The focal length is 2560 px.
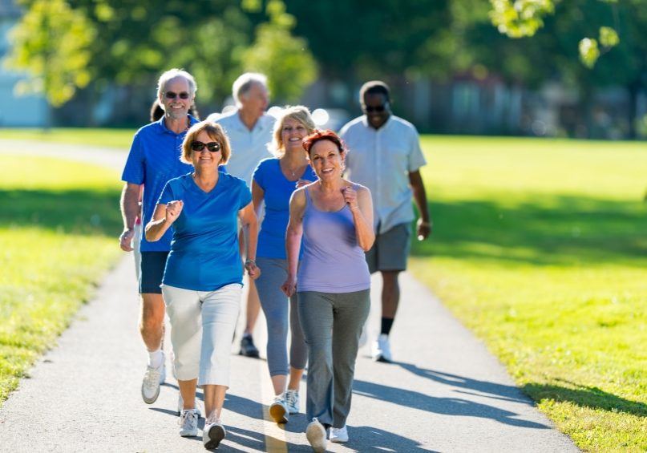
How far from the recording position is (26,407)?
14.9m

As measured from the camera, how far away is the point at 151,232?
13.1 meters

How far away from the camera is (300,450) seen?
1307cm

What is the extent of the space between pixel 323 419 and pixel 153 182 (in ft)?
7.18

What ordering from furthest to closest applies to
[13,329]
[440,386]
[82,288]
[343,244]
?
[82,288] > [13,329] > [440,386] > [343,244]

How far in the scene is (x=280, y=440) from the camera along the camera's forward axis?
1355 cm

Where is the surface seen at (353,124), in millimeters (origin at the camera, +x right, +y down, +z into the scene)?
(230, -769, 19297)

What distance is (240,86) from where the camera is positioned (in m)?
18.3

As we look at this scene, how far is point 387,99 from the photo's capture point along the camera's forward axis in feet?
62.3

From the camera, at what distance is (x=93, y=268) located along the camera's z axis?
98.2 ft

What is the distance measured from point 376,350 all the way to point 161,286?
602 cm

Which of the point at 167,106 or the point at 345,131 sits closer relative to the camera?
the point at 167,106

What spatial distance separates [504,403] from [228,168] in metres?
3.61

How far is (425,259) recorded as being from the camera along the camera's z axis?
35.3m

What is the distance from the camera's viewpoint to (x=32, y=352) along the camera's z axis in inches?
732

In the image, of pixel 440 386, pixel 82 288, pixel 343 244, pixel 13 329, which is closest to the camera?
pixel 343 244

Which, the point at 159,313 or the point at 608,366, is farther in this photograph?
the point at 608,366

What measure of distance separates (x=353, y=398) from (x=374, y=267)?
3437 mm

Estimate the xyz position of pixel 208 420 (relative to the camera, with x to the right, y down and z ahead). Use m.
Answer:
(-0.58, 0.98, 12.86)

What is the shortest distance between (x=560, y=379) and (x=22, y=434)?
5285 mm

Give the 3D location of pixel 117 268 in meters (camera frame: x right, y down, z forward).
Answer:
(-2.49, 0.51, 30.91)

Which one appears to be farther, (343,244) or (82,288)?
(82,288)

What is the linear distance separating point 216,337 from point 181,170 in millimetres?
1802
